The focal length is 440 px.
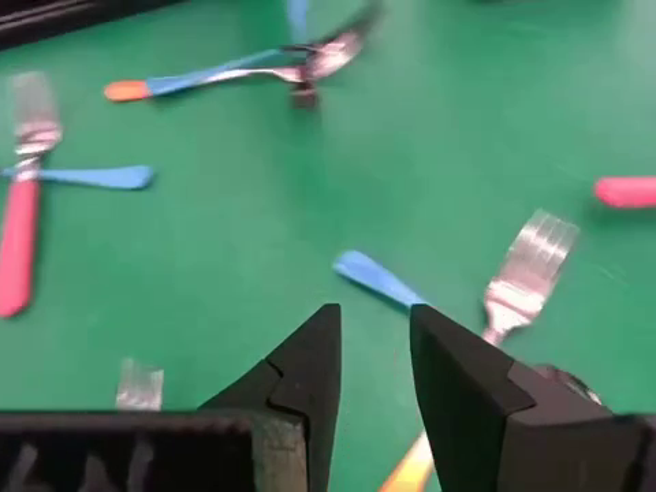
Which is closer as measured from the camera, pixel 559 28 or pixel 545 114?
pixel 545 114

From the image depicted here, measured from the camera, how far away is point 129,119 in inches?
13.90

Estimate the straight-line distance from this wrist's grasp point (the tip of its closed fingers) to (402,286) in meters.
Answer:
0.151

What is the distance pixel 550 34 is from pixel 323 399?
401 mm

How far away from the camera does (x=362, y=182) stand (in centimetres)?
30.1

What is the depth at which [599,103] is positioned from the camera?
1.051 feet

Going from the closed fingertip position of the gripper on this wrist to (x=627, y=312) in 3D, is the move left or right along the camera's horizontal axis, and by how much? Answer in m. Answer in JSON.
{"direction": "right", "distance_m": 0.153}

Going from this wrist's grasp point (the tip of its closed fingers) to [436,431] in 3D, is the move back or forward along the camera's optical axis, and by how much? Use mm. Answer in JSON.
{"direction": "back", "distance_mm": 23}

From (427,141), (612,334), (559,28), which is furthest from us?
(559,28)

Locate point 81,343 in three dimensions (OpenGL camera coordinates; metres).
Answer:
(-0.143, -0.057, -0.258)

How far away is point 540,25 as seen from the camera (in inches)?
14.63

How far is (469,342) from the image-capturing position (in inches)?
3.23

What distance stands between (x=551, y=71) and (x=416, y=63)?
0.105 m

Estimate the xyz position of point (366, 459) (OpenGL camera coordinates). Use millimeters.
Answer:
(19, -104, -214)

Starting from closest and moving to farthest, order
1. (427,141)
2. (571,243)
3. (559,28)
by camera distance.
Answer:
1. (571,243)
2. (427,141)
3. (559,28)

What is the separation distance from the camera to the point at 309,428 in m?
0.061

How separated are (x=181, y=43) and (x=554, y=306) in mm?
371

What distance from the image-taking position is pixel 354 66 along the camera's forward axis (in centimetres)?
36.4

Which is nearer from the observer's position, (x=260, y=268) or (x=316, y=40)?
(x=260, y=268)

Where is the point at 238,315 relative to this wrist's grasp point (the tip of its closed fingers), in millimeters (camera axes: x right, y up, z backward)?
(-64, -21, -150)

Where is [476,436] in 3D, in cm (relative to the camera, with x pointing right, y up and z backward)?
(2.3, -2.9, -6.7)

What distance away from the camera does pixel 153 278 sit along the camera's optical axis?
27.6cm

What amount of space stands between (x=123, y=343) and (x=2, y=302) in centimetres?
8.4

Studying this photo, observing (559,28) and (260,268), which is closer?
(260,268)

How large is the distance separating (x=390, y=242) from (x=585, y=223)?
0.398 feet

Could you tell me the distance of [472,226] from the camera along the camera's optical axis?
10.86 inches

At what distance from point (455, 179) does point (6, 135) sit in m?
0.352
